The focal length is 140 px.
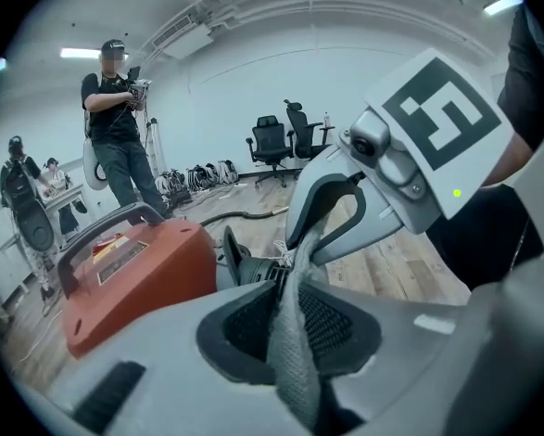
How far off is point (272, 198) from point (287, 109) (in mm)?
1278

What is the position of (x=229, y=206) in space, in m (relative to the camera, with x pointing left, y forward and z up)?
(0.446, 1.438, 0.120)

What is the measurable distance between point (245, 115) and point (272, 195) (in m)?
1.78

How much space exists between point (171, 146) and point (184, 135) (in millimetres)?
541

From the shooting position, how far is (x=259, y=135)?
2068 mm

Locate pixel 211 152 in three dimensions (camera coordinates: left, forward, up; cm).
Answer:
(127.8, 267.6, 136.1)

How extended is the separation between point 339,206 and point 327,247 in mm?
1081

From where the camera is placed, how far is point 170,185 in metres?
2.60

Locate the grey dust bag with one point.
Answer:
[295,369]

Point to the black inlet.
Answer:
[251,269]

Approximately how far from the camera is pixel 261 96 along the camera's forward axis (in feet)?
6.41

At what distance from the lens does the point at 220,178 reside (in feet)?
8.48

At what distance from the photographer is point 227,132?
2.39 m

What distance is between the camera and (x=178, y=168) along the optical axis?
3074 mm

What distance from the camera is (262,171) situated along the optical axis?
2607 mm

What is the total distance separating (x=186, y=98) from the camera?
2.22 metres

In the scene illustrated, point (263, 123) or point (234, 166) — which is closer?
point (263, 123)

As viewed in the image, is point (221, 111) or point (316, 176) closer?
point (316, 176)

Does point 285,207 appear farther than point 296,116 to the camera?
No
